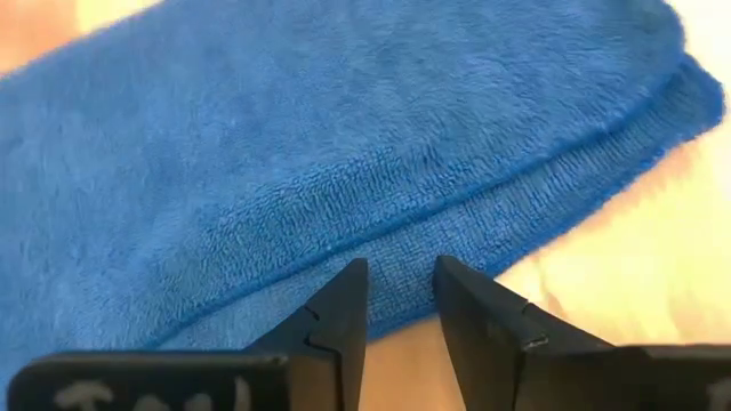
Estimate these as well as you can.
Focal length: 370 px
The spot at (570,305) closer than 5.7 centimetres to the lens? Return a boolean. False
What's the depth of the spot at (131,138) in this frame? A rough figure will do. 13 centimetres.
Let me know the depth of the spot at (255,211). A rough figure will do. 11 centimetres.
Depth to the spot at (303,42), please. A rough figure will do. 13 centimetres.
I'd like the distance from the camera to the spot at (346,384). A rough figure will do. 7 centimetres.
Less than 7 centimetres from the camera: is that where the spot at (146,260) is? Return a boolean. False
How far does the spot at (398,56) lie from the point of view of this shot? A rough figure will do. 12 centimetres.
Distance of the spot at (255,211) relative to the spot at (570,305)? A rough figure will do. 9 centimetres.
